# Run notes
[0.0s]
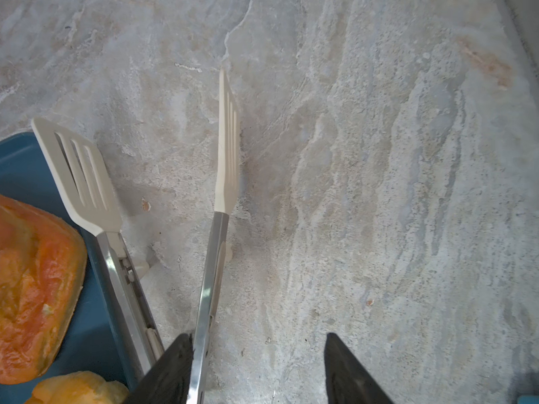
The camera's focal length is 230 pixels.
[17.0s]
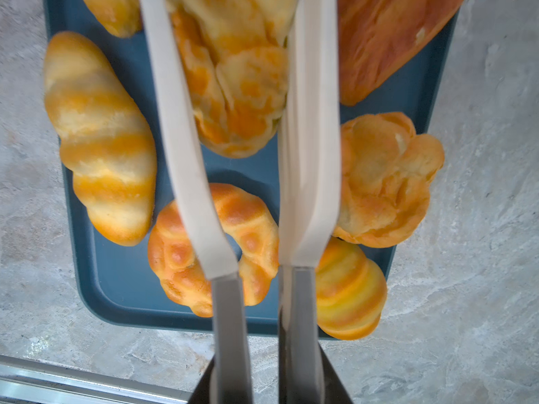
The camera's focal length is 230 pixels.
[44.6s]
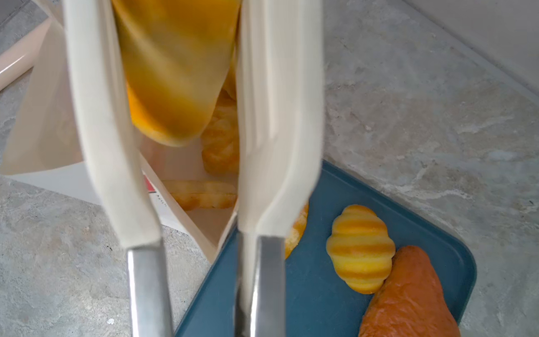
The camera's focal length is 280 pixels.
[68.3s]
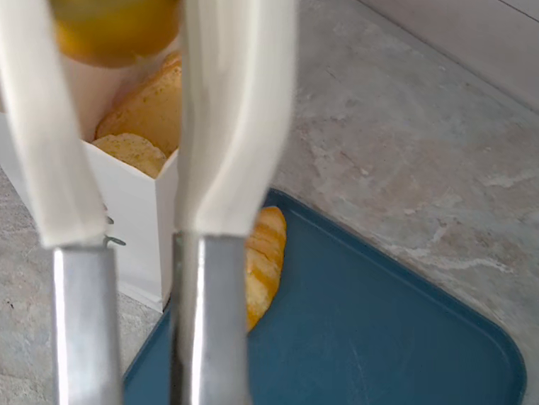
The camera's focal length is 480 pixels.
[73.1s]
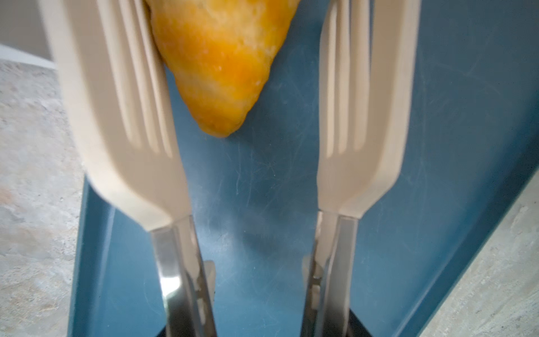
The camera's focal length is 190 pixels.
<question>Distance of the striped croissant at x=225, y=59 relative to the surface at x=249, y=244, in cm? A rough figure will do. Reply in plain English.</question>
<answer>Roughly 10 centimetres.</answer>
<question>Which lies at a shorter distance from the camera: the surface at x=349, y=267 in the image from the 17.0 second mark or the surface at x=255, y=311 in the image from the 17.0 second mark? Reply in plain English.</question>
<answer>Looks like the surface at x=349, y=267 in the image from the 17.0 second mark.</answer>
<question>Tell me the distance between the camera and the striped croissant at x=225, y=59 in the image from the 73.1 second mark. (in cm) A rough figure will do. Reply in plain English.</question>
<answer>Roughly 7 centimetres from the viewpoint.</answer>
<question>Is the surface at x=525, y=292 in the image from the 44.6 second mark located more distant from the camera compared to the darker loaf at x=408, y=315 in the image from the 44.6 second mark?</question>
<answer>Yes.</answer>
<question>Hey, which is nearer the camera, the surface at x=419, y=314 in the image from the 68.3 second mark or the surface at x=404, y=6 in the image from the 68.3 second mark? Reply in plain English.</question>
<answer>That would be the surface at x=419, y=314 in the image from the 68.3 second mark.</answer>
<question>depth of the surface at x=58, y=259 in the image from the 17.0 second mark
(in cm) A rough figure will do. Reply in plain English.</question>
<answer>20 centimetres from the camera.</answer>
